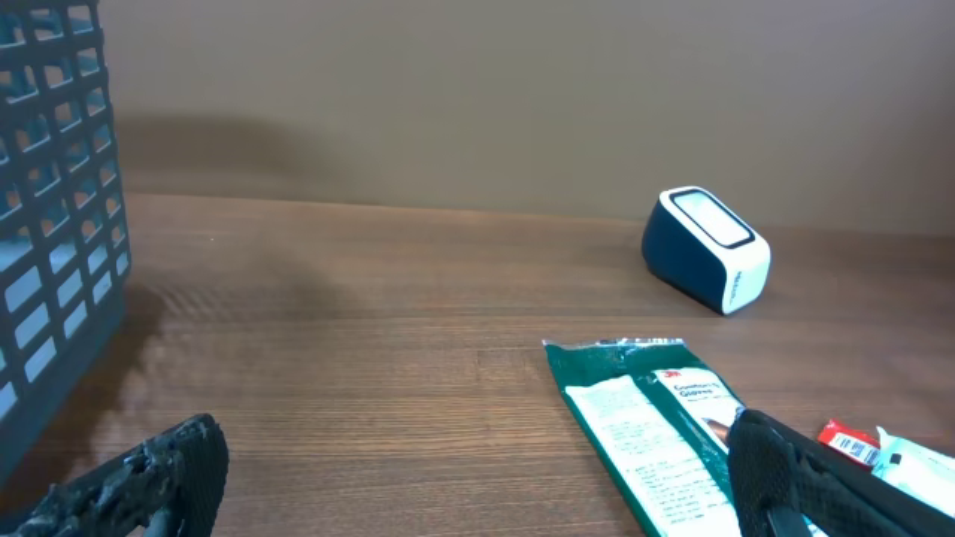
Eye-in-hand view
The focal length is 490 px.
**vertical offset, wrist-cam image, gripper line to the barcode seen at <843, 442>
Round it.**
down 0.18 m

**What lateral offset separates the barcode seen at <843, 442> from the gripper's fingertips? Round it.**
right 0.25 m

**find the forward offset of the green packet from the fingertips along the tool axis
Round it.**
about 0.18 m

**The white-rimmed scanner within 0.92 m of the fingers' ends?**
yep

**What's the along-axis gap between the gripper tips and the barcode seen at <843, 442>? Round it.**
about 0.18 m

